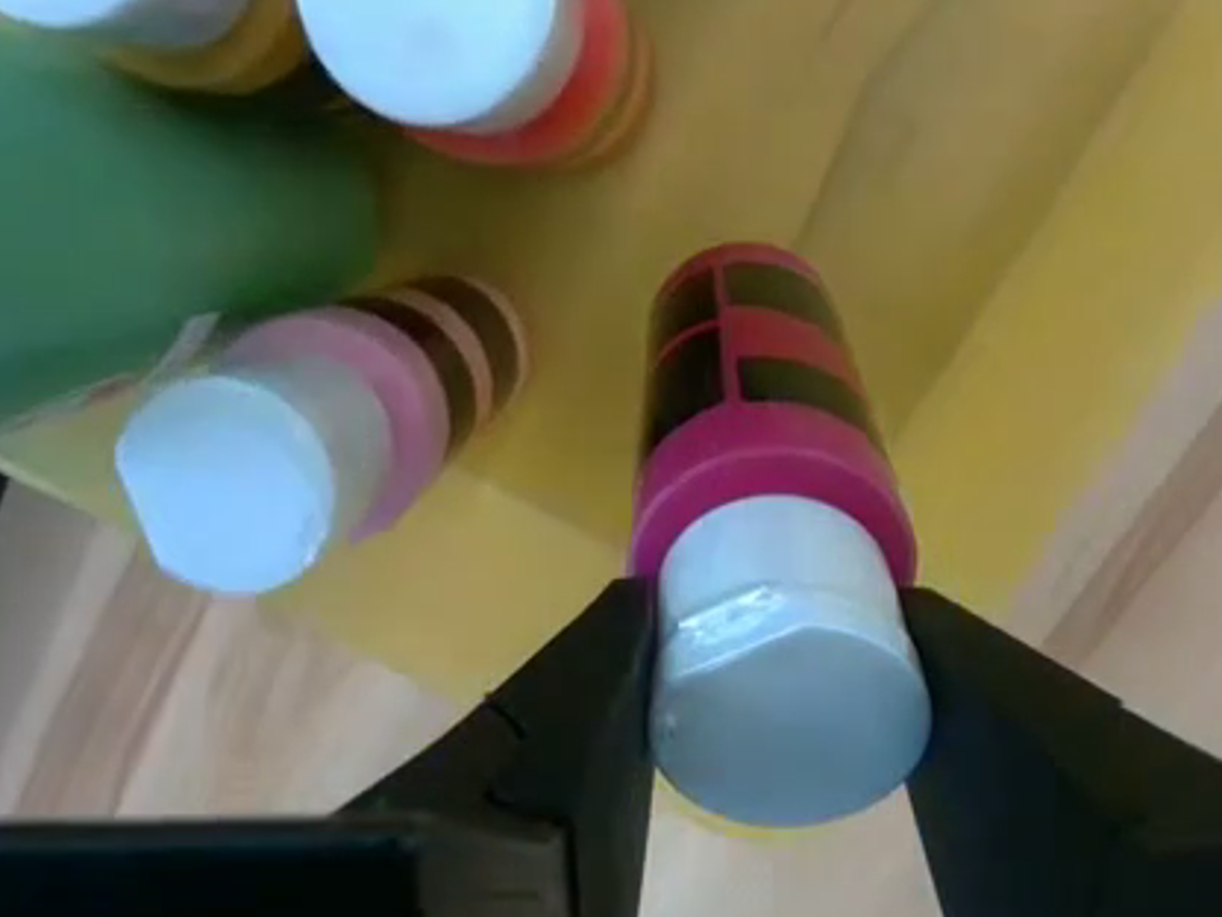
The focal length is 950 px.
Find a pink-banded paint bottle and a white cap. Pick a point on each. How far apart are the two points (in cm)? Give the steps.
Pink-banded paint bottle: pixel (774, 533), depth ≈ 9.5 cm
White cap: pixel (791, 712), depth ≈ 8.7 cm
Offset in the image plane ≈ 1.6 cm
Depth offset = 9.5 − 8.7 = 0.8 cm
Total distance = √(offset in the image plane² + depth offset²) = √(1.6² + 0.8²) = 1.8 cm
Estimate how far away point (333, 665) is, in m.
0.230
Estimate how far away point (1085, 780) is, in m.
0.064
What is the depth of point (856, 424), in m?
0.113
